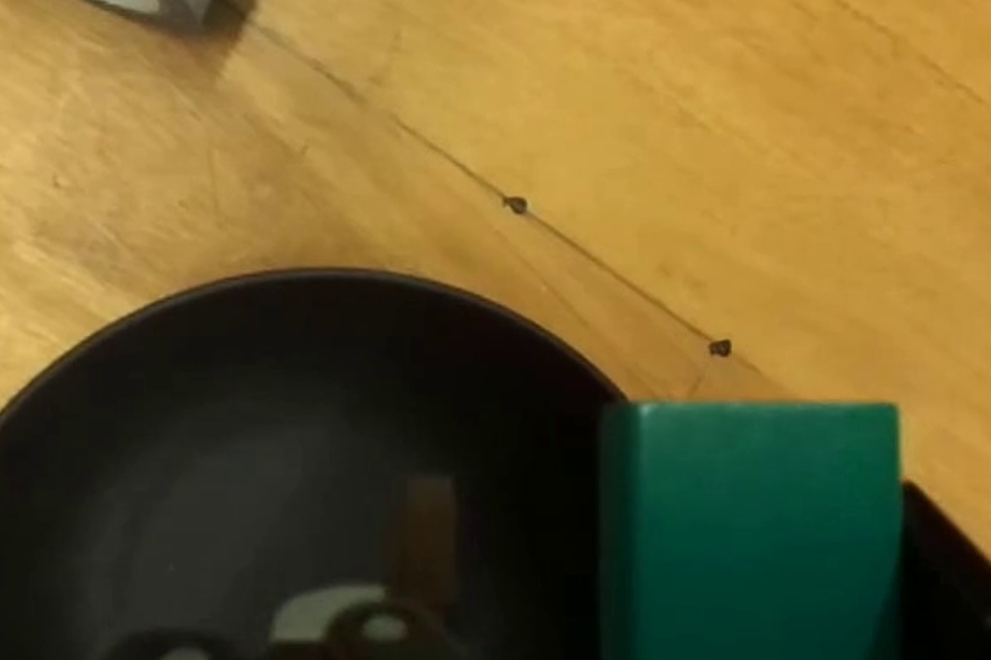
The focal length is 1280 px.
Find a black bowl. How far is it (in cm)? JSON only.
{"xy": [179, 489], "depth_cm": 31.5}
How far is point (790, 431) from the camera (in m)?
0.156
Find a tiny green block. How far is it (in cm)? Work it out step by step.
Pixel: (753, 503)
Edge pixels: (603, 547), (899, 547)
Span in pixels = 899 − 603 = 296 px
True span ≈ 3.6 cm
Distance from the camera = focal length × true span / span in pixels = 1280 × 3.6 / 296 = 15.6 cm
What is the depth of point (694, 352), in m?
0.345
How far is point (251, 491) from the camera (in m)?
0.320
